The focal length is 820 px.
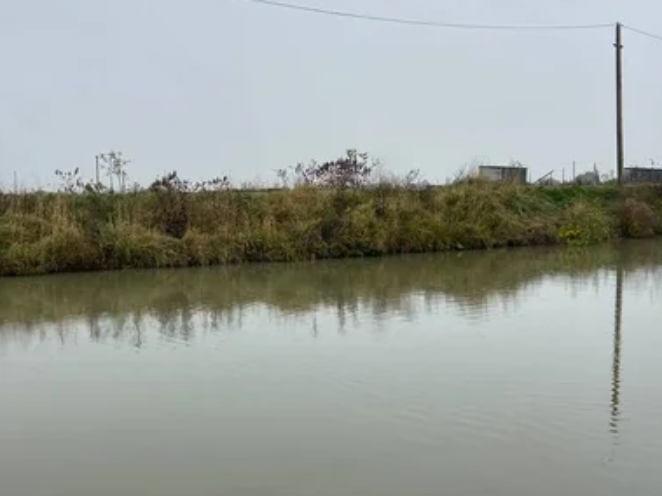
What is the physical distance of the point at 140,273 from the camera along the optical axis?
1777cm

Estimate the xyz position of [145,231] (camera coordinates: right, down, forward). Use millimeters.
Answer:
(-4351, -389, 19092)

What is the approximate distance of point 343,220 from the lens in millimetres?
22054

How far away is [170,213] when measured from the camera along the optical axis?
20.4 metres

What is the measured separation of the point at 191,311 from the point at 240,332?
204 cm

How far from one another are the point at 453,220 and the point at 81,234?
11.0 metres

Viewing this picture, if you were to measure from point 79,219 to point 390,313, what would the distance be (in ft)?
33.3

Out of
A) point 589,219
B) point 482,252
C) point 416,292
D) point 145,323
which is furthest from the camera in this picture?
point 589,219

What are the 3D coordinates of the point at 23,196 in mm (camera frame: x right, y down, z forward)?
(-7283, -1221, 19029)

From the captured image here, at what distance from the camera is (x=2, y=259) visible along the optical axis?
677 inches

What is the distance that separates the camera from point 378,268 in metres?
18.8

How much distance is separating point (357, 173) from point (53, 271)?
10.4 metres

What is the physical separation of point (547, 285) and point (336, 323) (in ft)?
18.5

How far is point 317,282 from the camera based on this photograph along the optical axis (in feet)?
52.5

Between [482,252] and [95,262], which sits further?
[482,252]

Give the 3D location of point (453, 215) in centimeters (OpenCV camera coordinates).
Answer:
(355, -94, 2437)

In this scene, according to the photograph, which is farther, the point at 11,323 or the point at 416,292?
the point at 416,292

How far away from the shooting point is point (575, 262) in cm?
1969

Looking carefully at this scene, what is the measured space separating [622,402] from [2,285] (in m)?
12.4

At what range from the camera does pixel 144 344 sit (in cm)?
941

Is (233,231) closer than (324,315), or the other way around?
(324,315)

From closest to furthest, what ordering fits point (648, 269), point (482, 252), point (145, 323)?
1. point (145, 323)
2. point (648, 269)
3. point (482, 252)

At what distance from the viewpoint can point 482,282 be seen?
15.5 m
